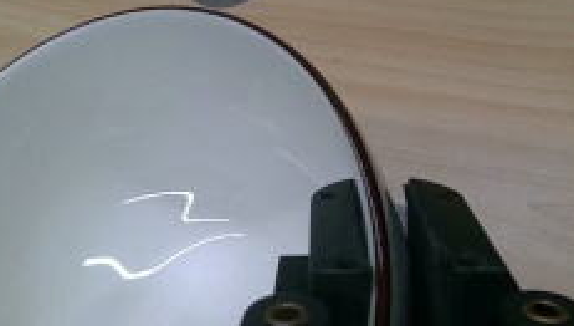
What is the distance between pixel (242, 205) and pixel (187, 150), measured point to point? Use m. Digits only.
0.025
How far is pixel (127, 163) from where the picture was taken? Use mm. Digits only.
181
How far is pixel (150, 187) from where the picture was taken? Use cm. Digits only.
18.4
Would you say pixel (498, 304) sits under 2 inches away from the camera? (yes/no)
no
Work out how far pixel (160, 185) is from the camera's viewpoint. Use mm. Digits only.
183
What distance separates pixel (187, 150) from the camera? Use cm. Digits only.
17.6
